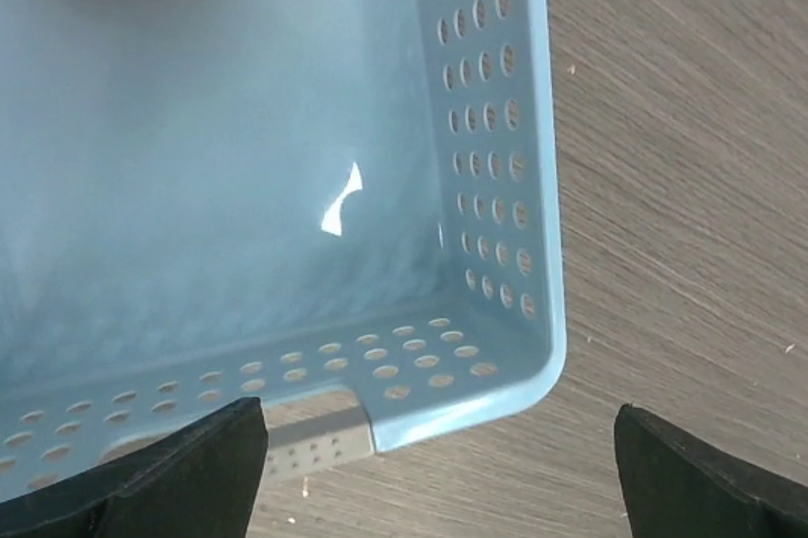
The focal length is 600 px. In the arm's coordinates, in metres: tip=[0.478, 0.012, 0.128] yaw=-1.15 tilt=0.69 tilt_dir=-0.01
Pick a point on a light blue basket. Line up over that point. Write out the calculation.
Light blue basket: pixel (273, 190)
Spot straight below the gripper: (363, 327)
Error right in the image ≈ -0.030 m
Error up in the image ≈ 0.052 m
Image right, in the arm's axes = (cos(yaw), sin(yaw)) = (cos(-1.15), sin(-1.15)) = (0.408, -0.913)
Image up, in the arm's axes = (-sin(yaw), cos(yaw)) = (0.913, 0.408)
Move = error right × image right + error up × image up = -0.030 × (0.408, -0.913) + 0.052 × (0.913, 0.408) = (0.035, 0.049) m
New position = tip + move = (0.478, 0.012) + (0.035, 0.049) = (0.513, 0.061) m
Length of the move = √(0.035² + 0.049²) = 0.060 m
Lined up before moving (within 0.02 m)? 0.060 ≥ 0.02, so no
